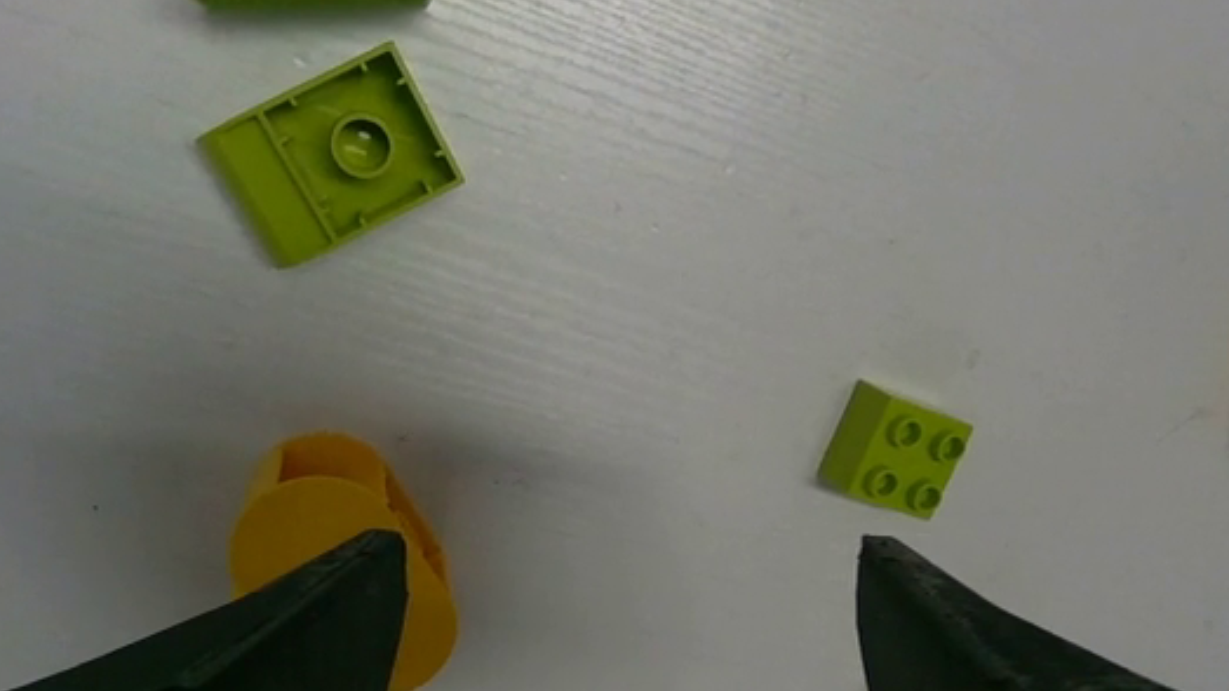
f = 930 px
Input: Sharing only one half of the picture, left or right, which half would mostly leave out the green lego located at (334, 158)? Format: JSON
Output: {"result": "right"}
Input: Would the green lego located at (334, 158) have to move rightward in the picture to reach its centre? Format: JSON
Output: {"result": "yes"}
